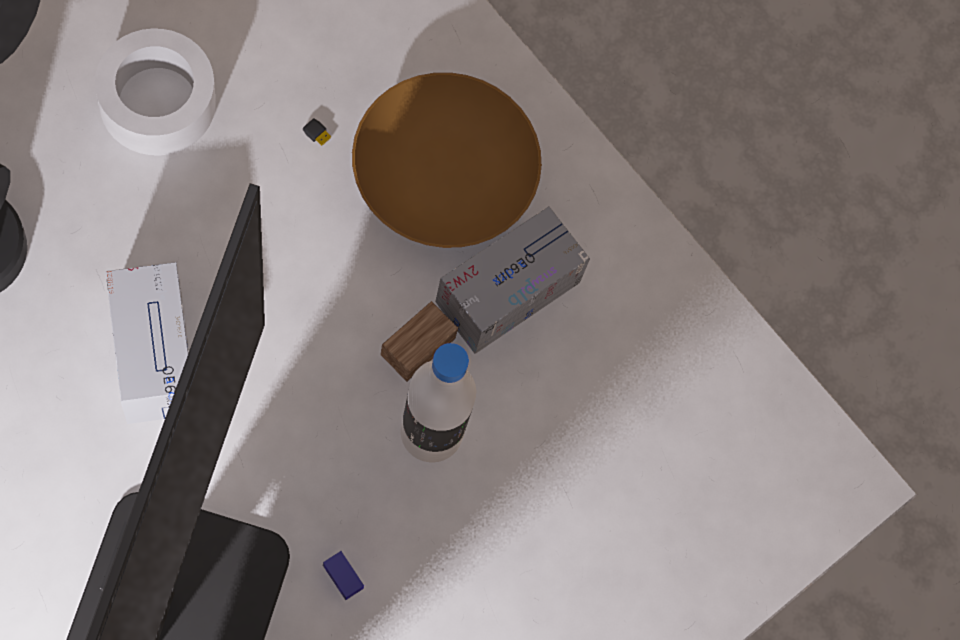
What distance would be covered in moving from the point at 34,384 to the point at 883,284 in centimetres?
146.5

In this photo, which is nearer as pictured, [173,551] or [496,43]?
[173,551]

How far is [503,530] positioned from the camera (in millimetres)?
1811

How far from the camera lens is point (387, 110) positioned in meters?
1.908

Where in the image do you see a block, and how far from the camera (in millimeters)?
(343, 575), 1766 millimeters

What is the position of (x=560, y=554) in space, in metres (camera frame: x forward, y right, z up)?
(1.809, 0.076, -0.221)

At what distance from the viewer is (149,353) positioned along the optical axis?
1.754 metres

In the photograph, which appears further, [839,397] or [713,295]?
[839,397]

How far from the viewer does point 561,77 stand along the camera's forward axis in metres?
2.915

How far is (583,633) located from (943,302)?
1264 millimetres

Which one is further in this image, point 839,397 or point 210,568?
point 839,397

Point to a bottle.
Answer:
(438, 405)

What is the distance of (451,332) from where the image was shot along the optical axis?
1.831 m

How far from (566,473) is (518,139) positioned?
1.113 ft

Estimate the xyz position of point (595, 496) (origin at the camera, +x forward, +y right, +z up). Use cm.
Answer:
(183.0, 11.0, -16.8)

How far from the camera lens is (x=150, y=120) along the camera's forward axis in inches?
73.13

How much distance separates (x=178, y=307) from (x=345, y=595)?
0.306 metres

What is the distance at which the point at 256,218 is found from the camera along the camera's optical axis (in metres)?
1.454

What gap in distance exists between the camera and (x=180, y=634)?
1742 mm
